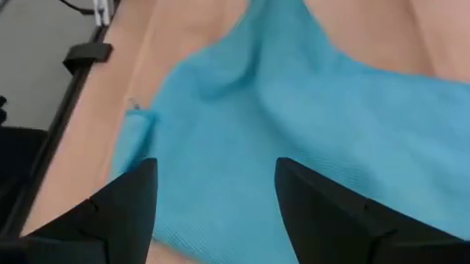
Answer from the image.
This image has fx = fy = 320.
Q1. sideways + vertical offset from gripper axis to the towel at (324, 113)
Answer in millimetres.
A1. right: 90 mm / down: 30 mm

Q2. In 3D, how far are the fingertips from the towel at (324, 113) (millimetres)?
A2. ~164 mm

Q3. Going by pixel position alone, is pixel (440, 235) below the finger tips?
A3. yes

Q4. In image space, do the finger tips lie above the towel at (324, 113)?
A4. no

